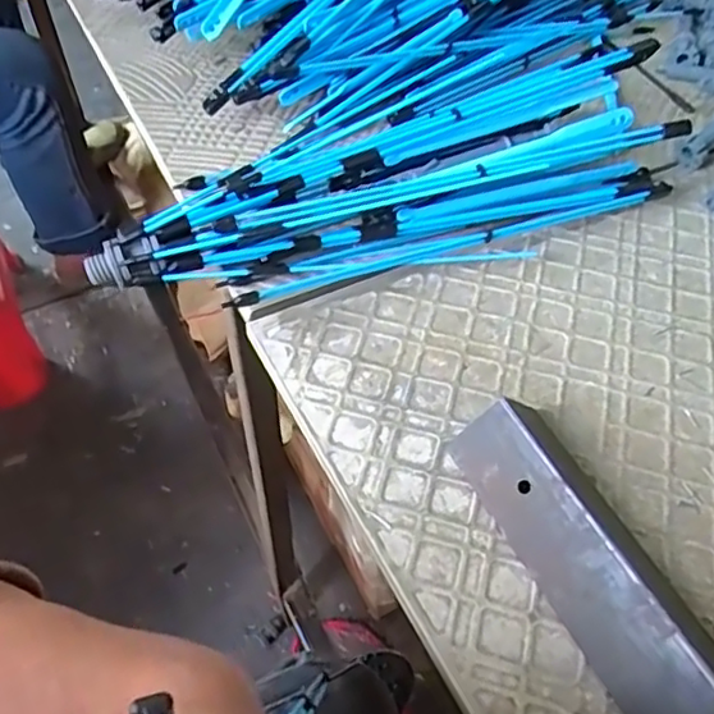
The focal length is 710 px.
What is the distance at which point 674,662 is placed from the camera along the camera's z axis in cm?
24.7

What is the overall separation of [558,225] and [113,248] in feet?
0.81

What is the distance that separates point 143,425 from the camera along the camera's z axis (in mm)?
1206

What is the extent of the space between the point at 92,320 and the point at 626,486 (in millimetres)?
1216

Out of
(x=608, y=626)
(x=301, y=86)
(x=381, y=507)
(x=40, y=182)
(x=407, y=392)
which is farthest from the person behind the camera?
(x=40, y=182)

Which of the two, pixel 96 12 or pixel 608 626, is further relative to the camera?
pixel 96 12

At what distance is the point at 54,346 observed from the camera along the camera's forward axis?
1.32 meters

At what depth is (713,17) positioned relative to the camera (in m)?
0.54

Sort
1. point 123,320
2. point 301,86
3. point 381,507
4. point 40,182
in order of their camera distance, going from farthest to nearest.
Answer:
point 123,320 > point 40,182 > point 301,86 > point 381,507

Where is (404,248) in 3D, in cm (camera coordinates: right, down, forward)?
(2.6, -5.9, 38.7)

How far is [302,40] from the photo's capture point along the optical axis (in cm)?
43.7

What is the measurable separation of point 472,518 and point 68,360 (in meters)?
1.16

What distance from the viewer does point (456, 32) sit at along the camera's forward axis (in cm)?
47.0

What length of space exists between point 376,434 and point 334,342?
0.191ft

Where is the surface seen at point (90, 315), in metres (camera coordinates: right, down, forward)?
(-0.511, -0.080, 1.360)

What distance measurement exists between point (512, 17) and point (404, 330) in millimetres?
275

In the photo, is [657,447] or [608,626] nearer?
[608,626]

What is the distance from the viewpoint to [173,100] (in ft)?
1.55

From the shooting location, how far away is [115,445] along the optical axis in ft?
3.91

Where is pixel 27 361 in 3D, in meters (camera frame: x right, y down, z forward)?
(-0.571, 0.008, 1.230)

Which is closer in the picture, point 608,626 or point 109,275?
point 608,626

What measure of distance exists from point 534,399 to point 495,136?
0.497 feet

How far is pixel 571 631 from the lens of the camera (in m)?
0.27
